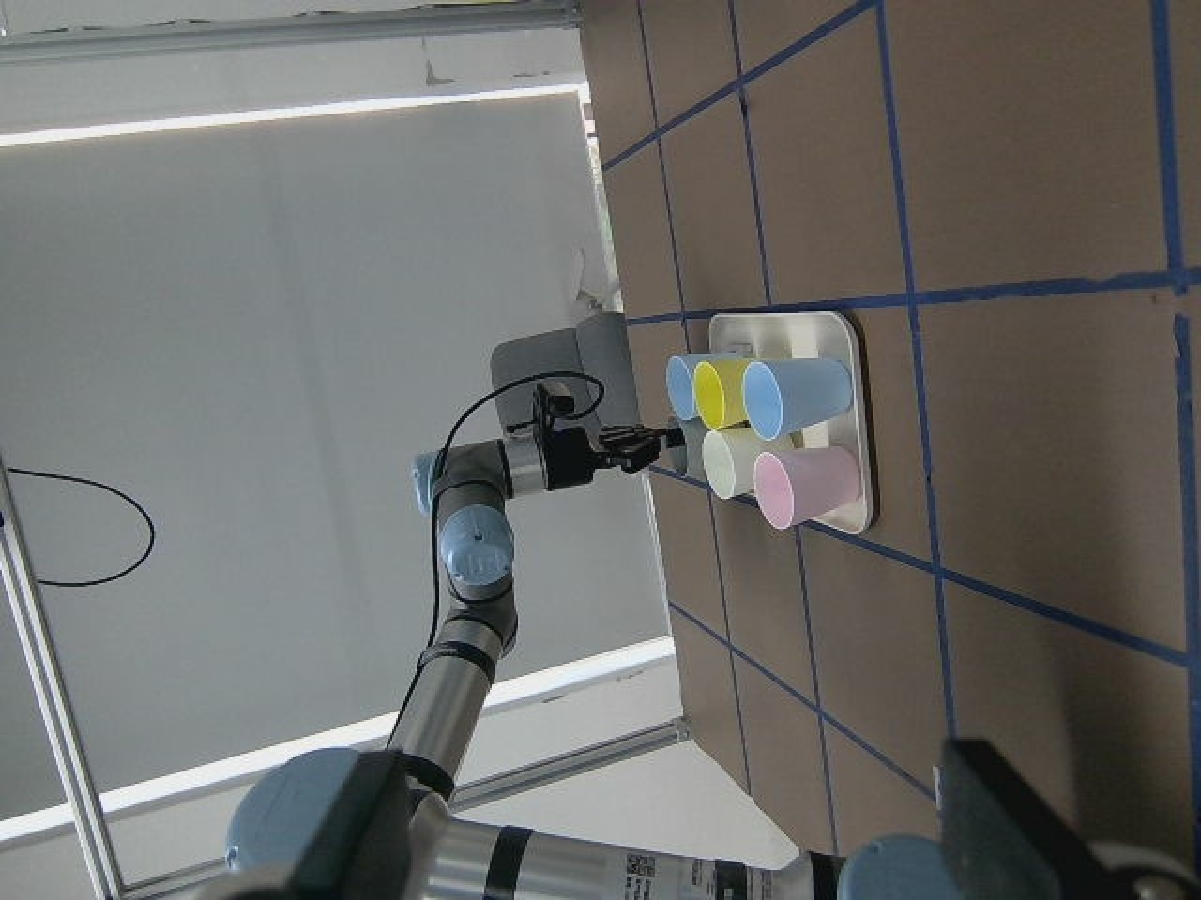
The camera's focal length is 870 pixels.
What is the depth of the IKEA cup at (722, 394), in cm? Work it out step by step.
Actual size: about 7.3 cm
Edge pixels: (722, 359), (722, 428)
Apparent size = 428 - 359 = 69 px
Distance = focal length * actual size / apparent size = 870 * 7.3 / 69 = 92.0 cm
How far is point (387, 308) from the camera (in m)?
2.341
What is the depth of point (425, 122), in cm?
232.6
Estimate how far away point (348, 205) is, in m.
2.289
